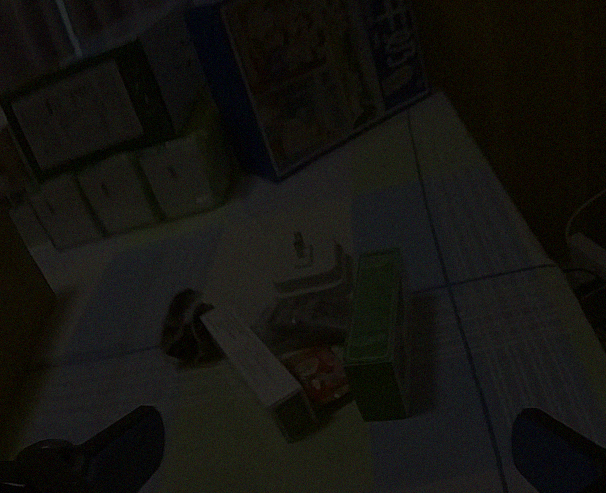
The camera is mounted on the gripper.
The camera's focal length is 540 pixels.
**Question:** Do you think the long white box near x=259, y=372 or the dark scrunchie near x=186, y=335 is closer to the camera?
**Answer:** long white box

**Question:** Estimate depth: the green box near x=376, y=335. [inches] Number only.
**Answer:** 13.1

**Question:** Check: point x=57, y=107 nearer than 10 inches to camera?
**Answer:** no

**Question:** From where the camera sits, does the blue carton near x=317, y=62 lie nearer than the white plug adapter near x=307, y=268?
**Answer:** no

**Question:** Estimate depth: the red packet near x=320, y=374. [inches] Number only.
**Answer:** 14.6

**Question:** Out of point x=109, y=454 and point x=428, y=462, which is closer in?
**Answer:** point x=109, y=454

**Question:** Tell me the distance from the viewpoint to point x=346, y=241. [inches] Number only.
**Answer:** 20.6

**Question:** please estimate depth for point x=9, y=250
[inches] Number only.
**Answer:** 20.3

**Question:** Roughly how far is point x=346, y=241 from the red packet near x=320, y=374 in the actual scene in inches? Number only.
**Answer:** 7.1

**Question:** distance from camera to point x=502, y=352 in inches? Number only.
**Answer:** 14.2

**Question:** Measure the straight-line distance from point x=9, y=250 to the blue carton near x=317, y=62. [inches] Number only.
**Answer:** 16.1

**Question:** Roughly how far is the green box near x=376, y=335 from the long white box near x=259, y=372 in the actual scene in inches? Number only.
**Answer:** 3.3

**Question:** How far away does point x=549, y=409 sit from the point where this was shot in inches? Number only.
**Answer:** 12.2

